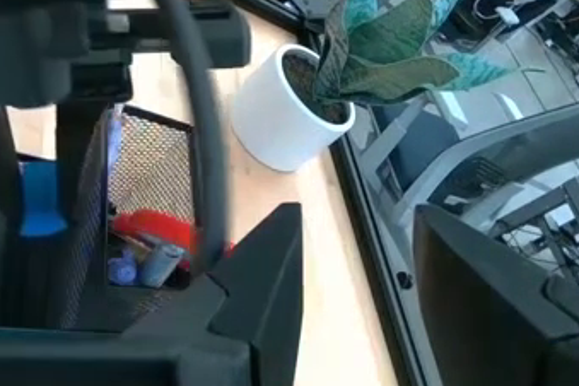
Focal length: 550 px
[request] Compute the distance from the fingertips to the potted plant.
[reply] Estimated at 31.3 cm.
